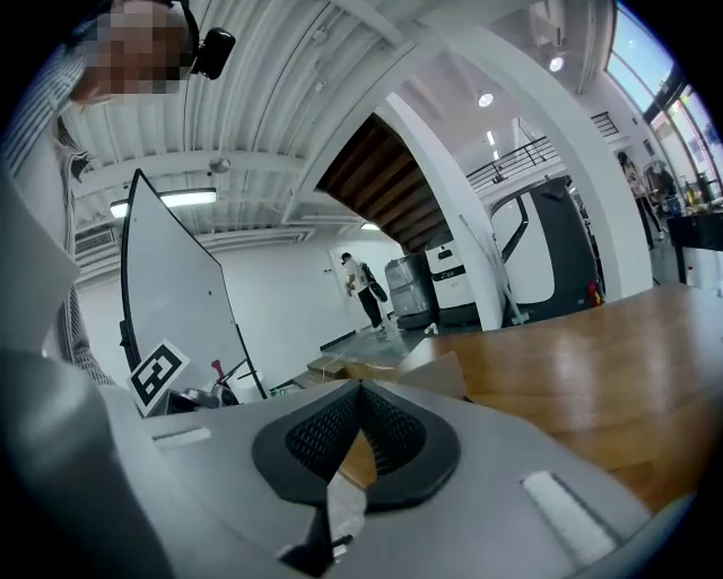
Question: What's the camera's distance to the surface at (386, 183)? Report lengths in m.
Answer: Roughly 2.096 m.

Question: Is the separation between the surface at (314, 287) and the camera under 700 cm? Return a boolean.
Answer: True

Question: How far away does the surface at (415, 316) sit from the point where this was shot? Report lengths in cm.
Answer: Estimated at 233.0 cm.

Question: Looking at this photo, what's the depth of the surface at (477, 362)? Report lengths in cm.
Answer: The depth is 38.4 cm.

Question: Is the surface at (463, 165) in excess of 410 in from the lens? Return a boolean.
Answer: False

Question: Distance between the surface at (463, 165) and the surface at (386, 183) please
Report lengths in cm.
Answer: Looks like 549.7 cm.

